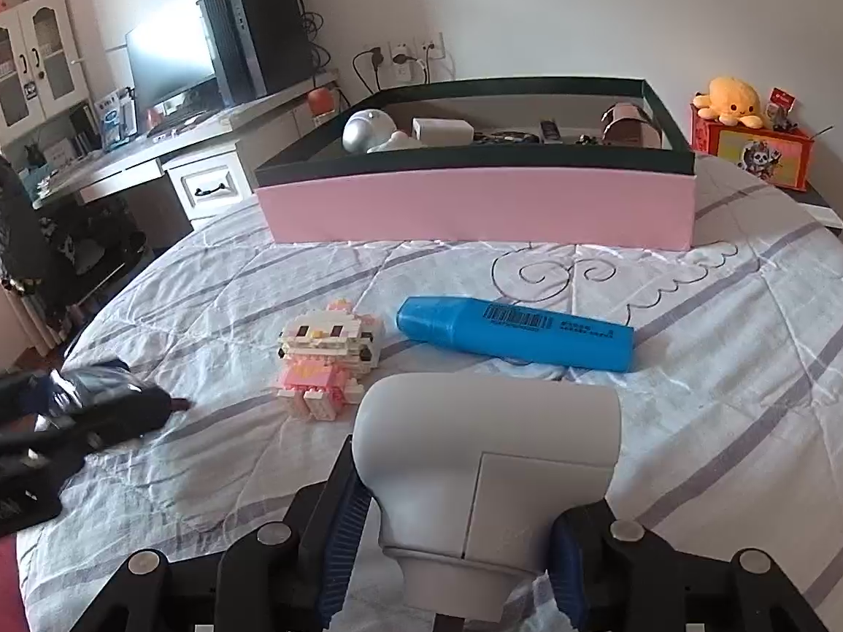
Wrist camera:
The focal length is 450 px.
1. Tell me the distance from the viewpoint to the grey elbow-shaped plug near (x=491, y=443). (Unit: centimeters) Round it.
approx. 8 cm
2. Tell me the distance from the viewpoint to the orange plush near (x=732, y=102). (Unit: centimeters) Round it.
approx. 85 cm
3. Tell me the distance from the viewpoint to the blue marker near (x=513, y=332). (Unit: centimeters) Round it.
approx. 18 cm
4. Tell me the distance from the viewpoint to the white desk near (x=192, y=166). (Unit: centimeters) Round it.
approx. 100 cm
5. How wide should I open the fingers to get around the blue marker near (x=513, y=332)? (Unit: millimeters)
approx. 24 mm
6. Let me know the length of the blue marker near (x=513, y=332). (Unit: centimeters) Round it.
approx. 10 cm
